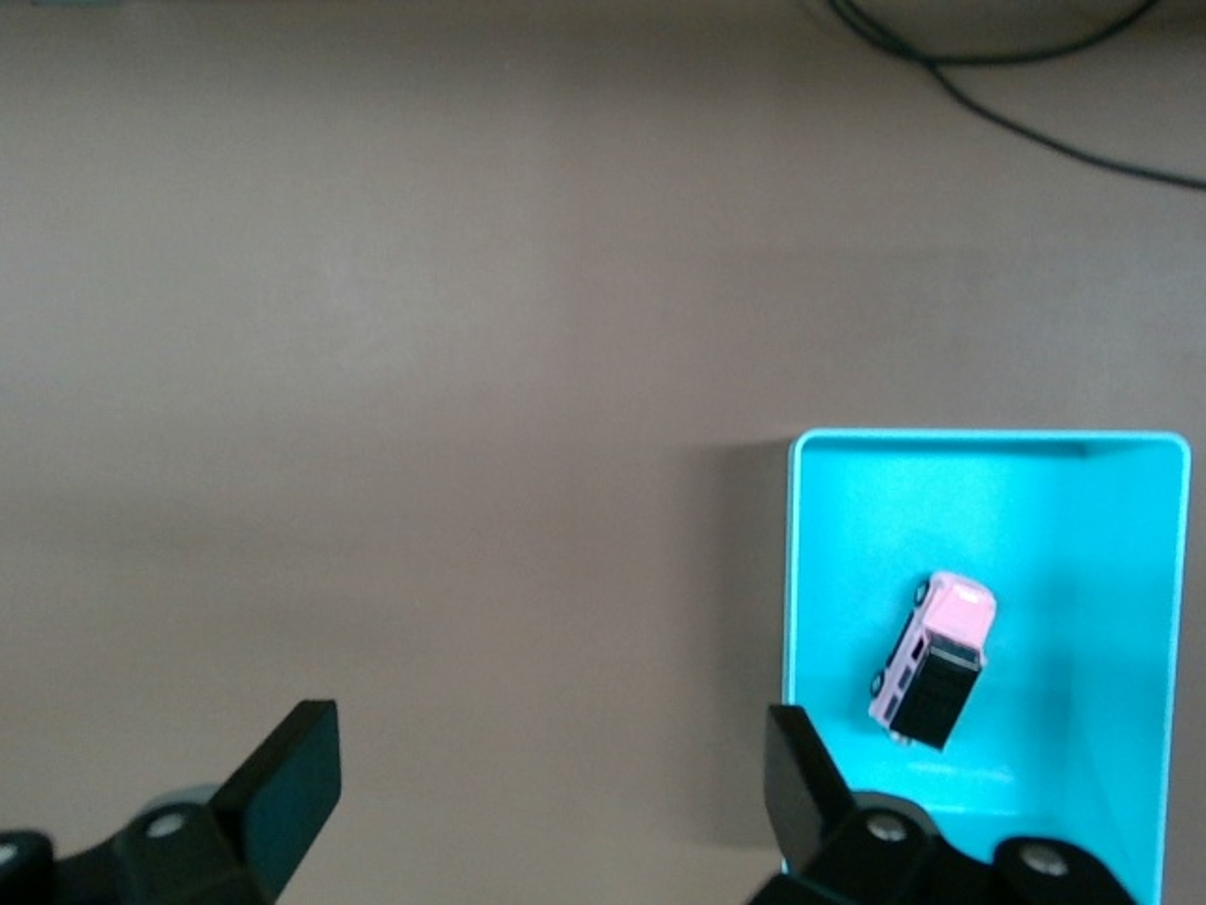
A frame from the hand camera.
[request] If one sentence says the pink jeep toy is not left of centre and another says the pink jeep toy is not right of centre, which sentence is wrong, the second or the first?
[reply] the second
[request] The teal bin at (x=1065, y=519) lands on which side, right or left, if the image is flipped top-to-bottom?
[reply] right
